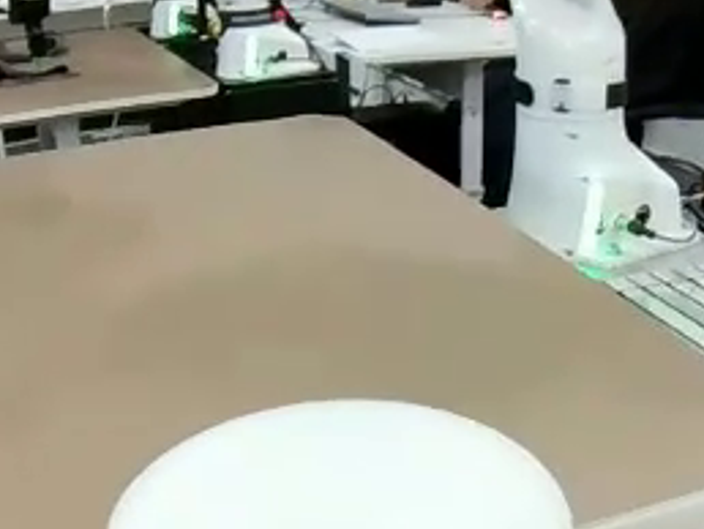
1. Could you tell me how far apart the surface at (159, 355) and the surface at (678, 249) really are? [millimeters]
659 mm
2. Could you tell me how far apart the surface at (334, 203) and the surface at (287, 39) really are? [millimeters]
1345 mm
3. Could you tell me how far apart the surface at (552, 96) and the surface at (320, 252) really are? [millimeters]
381 mm
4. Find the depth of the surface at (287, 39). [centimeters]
205.7 cm
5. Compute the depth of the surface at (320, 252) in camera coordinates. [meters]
0.681 m
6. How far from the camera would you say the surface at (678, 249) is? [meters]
1.010 m
